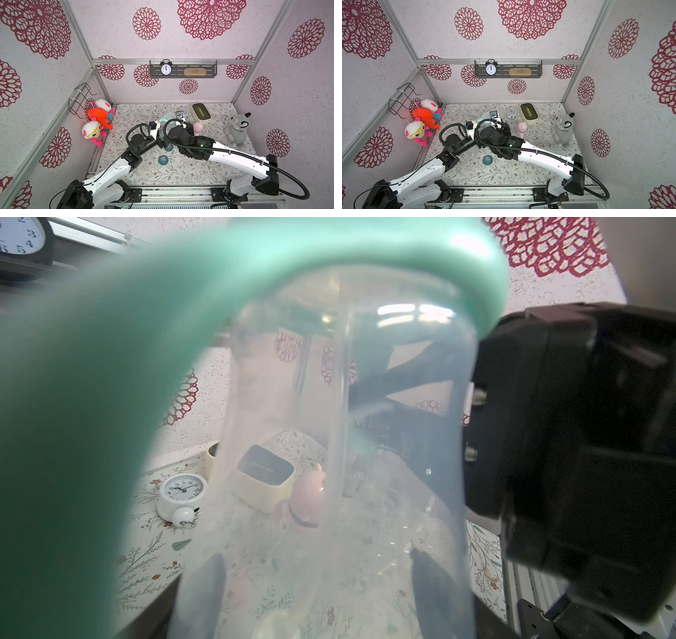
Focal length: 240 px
point (x=601, y=261) distance from lens - 18.3 inches
direct distance point (x=216, y=388)–point (x=157, y=465) - 8.9 inches
distance point (x=170, y=560) to point (x=498, y=597) - 22.9 inches
